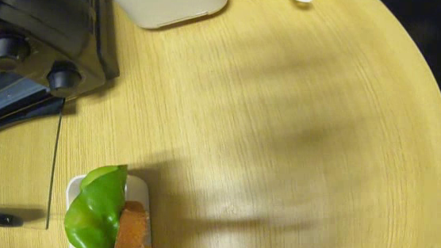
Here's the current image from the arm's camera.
Q: What's the distance to the small white plate located at <139, 189> from the camera position? Give it in mm. Tell me briefly.
A: It's 225 millimetres away.
Q: Is the wooden table located at <274, 127> at a shallower depth than the black toaster oven located at <3, 48>?
A: no
Q: Compared with the food located at <111, 223>, is pixel <91, 109> farther from the camera?
A: yes
